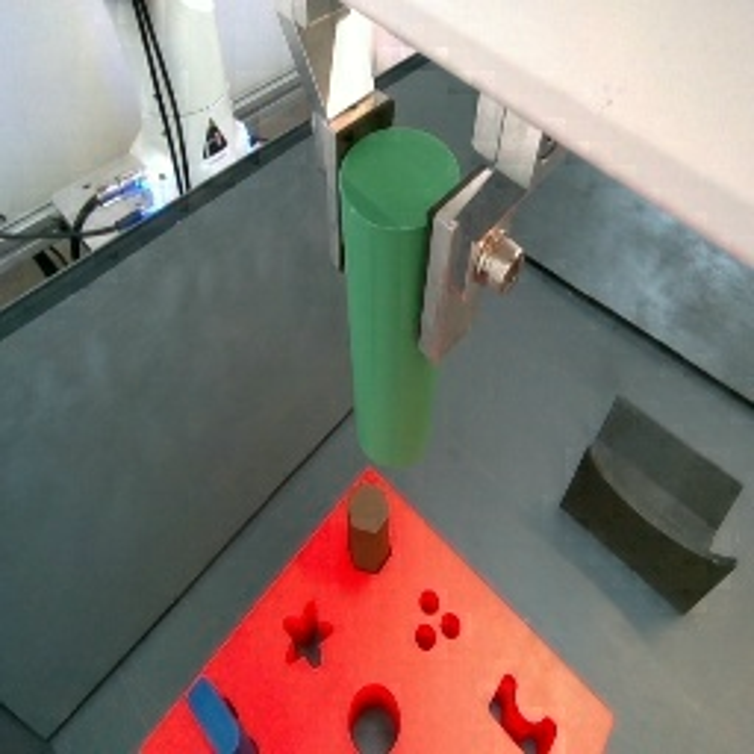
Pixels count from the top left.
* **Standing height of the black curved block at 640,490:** 7 cm
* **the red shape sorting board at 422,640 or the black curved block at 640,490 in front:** the red shape sorting board
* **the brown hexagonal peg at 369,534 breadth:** 3 cm
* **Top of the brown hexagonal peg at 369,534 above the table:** 10 cm
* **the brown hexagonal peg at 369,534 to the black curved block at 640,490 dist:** 29 cm
